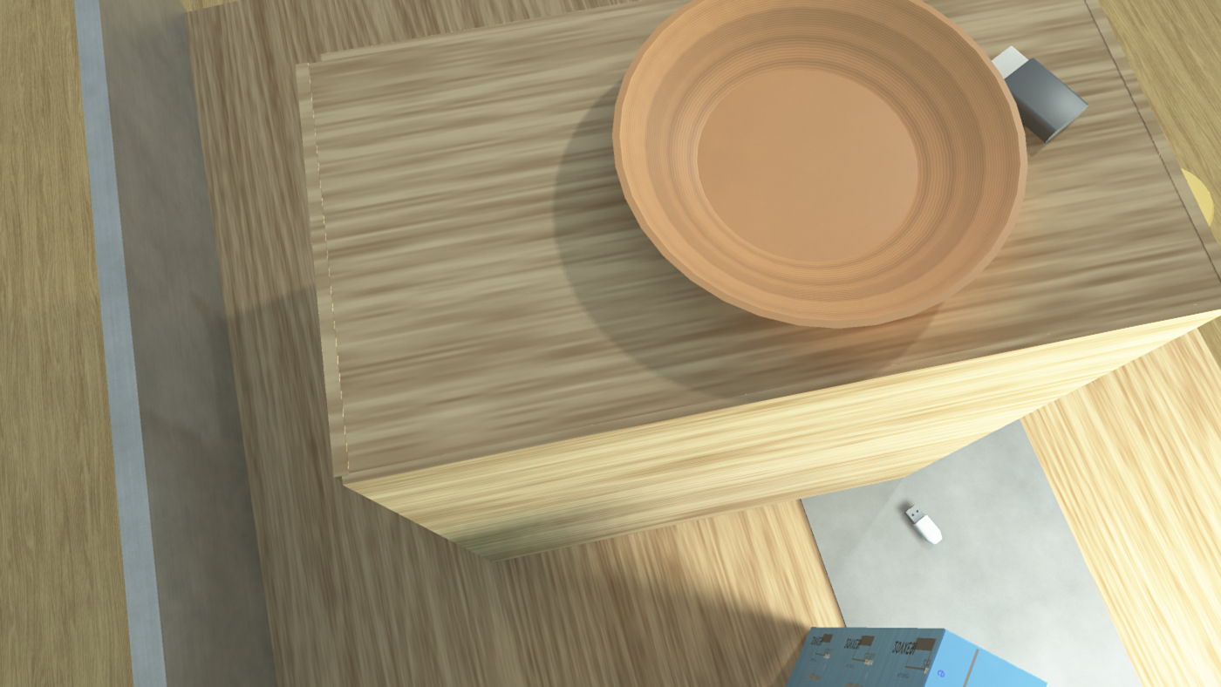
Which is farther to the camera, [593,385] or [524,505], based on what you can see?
[524,505]

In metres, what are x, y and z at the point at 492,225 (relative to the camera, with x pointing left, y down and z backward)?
(0.051, -0.051, -0.351)

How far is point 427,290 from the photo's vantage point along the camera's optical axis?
13.44 inches

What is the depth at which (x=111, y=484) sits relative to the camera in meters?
1.449

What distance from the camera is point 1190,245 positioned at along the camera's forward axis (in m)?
0.346

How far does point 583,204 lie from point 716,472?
0.644 ft

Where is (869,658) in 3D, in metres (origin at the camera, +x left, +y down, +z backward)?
(-0.158, 0.192, -0.500)

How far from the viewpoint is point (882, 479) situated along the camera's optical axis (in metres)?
0.705

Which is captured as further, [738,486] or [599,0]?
[599,0]

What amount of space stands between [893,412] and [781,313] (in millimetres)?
134

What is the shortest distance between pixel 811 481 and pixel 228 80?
28.46 inches

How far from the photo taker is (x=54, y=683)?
1.343 meters

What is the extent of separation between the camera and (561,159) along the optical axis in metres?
0.361

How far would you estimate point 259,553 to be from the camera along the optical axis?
0.712m

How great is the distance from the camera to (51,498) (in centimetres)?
144.2

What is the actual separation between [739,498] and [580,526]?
0.412 feet

